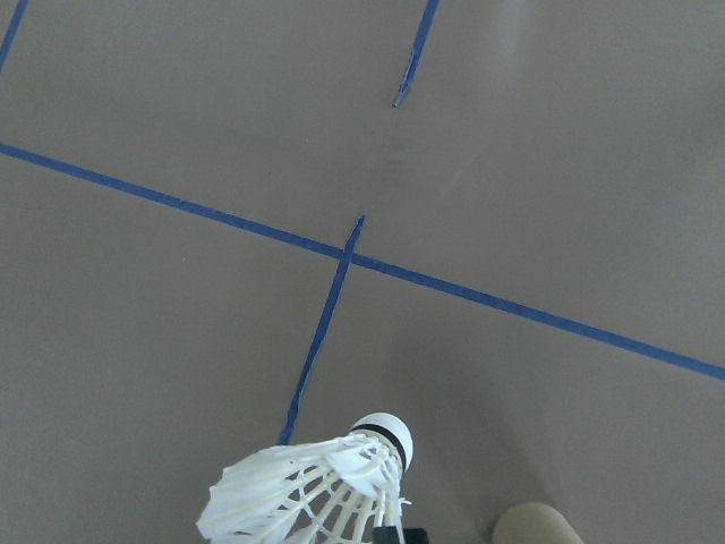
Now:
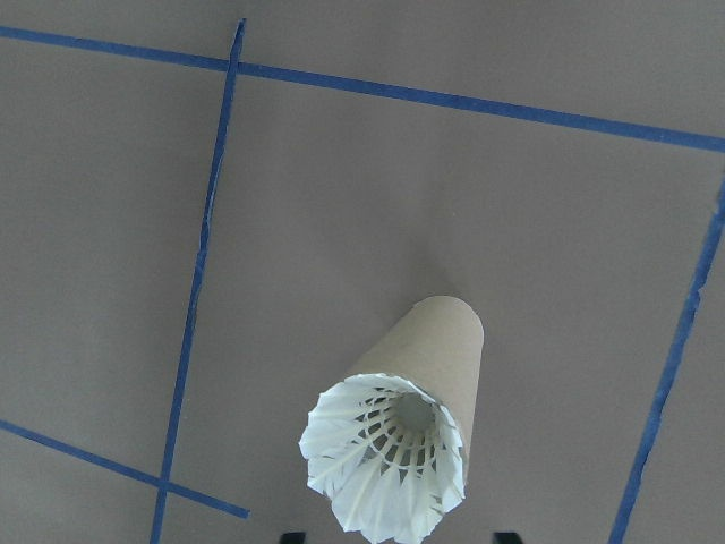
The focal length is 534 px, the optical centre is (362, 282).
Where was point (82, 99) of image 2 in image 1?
[179, 259]
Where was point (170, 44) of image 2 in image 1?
[285, 225]
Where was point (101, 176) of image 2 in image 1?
[186, 338]
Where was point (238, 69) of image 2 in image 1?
[352, 260]
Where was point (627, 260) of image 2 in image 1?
[710, 488]
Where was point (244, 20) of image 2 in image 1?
[363, 217]
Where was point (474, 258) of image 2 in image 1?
[569, 471]
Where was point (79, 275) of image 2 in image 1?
[141, 439]
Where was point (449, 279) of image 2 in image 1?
[544, 488]
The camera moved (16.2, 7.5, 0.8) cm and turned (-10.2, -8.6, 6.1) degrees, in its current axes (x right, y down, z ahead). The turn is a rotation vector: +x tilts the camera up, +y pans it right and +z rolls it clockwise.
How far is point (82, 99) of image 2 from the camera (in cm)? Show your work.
In image 1: (179, 259)
Lens distortion: small
Corrected for the turn = (179, 259) rotated by (10.2, 8.6, -6.1) degrees = (256, 180)
Disparity in x = 256 - 82 = 174 px
Pixels from centre = 256 - 362 = -106 px
Depth = (focal length * move right - pixels from centre * move ahead) / disparity = (534 * 16.2 - (-106) * 0.8) / 174 = (8650.8 - (-84.8)) / 174 = 8735.6 / 174 = 50.2 cm
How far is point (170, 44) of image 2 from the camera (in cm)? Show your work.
In image 1: (285, 225)
Lens distortion: small
Corrected for the turn = (285, 225) rotated by (10.2, 8.6, -6.1) degrees = (354, 132)
Disparity in x = 354 - 170 = 184 px
Pixels from centre = 354 - 362 = -8 px
Depth = (focal length * move right - pixels from centre * move ahead) / disparity = (534 * 16.2 - (-8) * 0.8) / 184 = (8650.8 - (-6.4)) / 184 = 8657.2 / 184 = 47.1 cm
